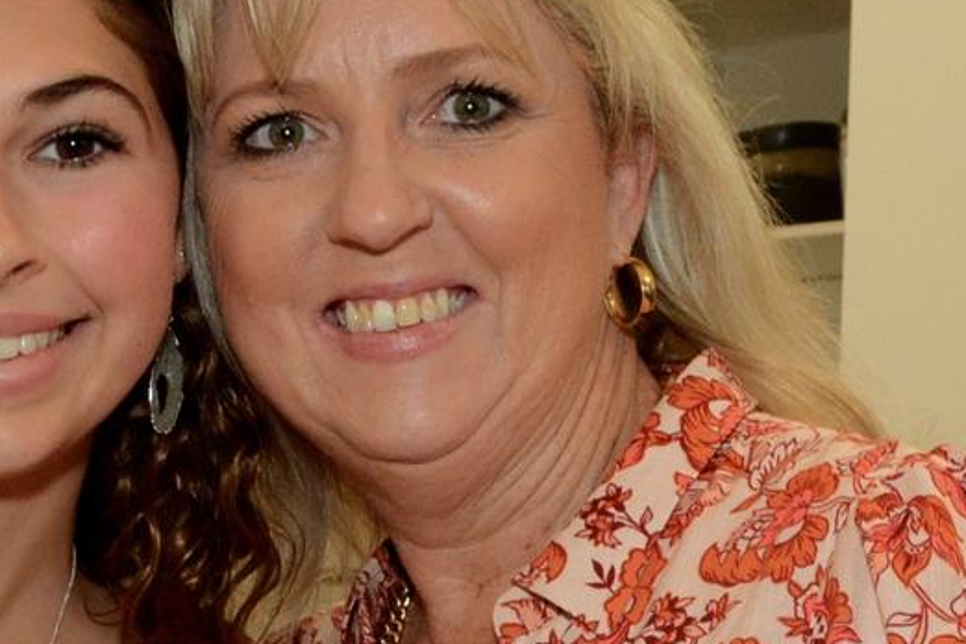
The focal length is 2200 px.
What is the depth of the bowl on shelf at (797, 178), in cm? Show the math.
Edge pixels: (791, 121), (791, 225)
Physical span ≈ 16.0 cm
Span in pixels = 225 − 121 = 104 px
Distance = focal length × physical span ÷ span in pixels = 2200 × 16.0 ÷ 104 = 338.5 cm
